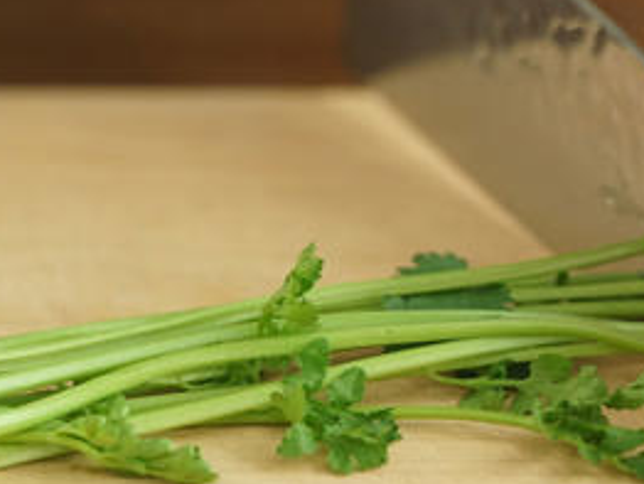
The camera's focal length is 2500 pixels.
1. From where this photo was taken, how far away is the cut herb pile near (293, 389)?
It's 0.366 metres away.
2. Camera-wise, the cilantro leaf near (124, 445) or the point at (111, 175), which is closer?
Should be the cilantro leaf near (124, 445).
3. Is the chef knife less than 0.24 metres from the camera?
No
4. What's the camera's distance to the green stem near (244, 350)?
The camera is 0.379 metres from the green stem near (244, 350).
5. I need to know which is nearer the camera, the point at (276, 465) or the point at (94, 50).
Going with the point at (276, 465).
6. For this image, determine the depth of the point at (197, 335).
Somewhere near 0.384 metres.
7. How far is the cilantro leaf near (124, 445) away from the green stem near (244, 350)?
Roughly 0.029 metres in a straight line.
